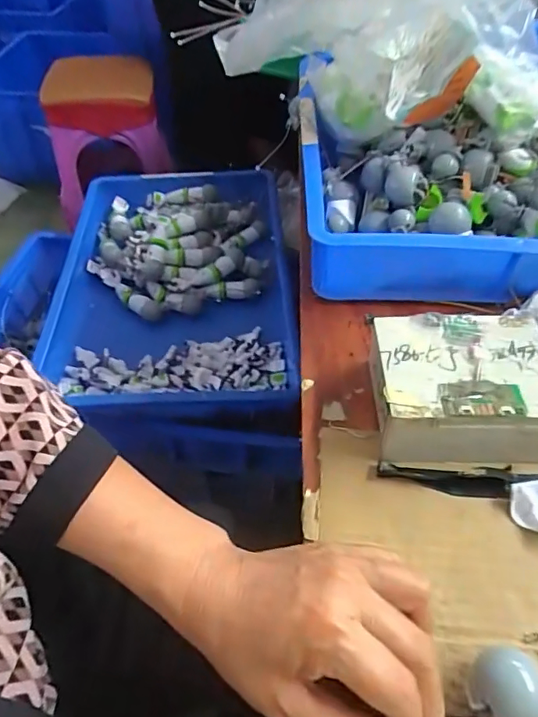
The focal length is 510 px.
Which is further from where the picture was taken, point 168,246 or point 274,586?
point 168,246

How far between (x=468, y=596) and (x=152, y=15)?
1644 millimetres

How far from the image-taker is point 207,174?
1019 millimetres

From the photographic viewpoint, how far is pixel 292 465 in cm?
73.4

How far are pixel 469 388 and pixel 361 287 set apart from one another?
152 mm

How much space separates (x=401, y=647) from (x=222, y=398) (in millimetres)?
471

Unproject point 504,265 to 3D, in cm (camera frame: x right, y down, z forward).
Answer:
(19.1, -7.6, 40.2)

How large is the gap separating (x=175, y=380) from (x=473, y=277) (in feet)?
1.59

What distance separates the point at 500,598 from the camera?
0.31 m

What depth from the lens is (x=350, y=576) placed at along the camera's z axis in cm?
26.9

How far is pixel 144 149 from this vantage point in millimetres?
1459

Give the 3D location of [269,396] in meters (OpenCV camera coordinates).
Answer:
(0.002, 0.048, 0.697)

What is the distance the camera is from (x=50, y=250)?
1.05 metres

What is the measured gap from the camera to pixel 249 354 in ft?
2.62

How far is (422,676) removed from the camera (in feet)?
0.82

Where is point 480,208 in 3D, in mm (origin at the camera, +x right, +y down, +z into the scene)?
(191, -136, 441)

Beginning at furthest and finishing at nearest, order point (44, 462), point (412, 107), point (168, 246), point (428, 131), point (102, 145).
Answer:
point (102, 145), point (168, 246), point (428, 131), point (412, 107), point (44, 462)

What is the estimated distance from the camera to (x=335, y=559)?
279mm

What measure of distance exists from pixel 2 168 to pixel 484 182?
6.585 feet

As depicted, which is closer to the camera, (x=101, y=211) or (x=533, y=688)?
(x=533, y=688)

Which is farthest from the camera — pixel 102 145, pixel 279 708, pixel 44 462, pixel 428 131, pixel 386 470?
pixel 102 145

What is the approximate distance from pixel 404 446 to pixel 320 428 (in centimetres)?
6.2
